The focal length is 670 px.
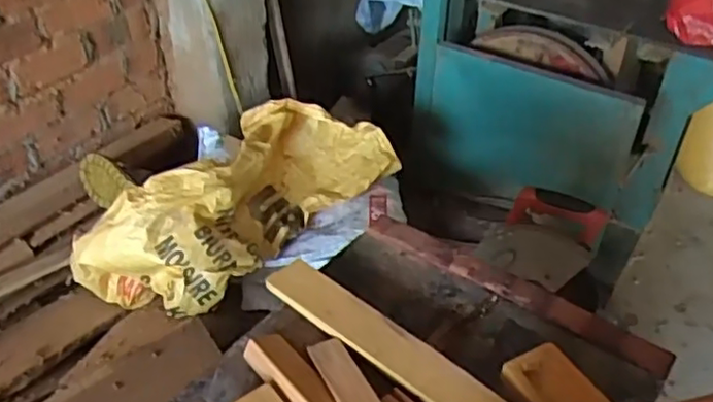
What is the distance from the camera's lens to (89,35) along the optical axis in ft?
4.980

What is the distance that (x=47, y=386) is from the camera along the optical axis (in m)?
1.227

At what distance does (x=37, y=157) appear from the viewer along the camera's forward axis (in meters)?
1.517

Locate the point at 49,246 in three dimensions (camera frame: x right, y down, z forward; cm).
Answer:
(-63.0, 9.4, 138.7)

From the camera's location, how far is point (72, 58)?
1.499m

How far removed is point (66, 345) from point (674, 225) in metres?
1.615

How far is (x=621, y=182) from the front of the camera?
1.688m

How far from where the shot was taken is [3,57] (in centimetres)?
136.0

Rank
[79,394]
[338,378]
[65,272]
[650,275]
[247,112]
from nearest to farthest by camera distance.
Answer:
[338,378] → [79,394] → [65,272] → [247,112] → [650,275]

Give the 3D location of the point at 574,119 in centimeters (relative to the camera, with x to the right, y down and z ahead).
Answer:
(52.2, -19.6, 161.4)

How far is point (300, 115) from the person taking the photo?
1522 millimetres

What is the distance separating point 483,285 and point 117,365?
0.611 meters

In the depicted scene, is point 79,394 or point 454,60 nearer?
point 79,394

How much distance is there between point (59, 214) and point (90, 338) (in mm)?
304

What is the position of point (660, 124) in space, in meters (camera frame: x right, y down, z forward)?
(0.727, -0.183, 1.609)

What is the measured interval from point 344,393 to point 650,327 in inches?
47.72

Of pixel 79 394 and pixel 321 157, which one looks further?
pixel 321 157

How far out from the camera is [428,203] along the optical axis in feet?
6.157

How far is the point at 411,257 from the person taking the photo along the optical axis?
0.839 m

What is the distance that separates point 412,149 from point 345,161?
373 mm

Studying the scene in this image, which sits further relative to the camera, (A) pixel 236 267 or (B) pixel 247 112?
(B) pixel 247 112

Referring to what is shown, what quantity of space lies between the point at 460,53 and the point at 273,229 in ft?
2.141

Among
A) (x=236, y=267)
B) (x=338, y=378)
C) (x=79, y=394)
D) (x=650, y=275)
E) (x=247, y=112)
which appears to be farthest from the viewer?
(x=650, y=275)
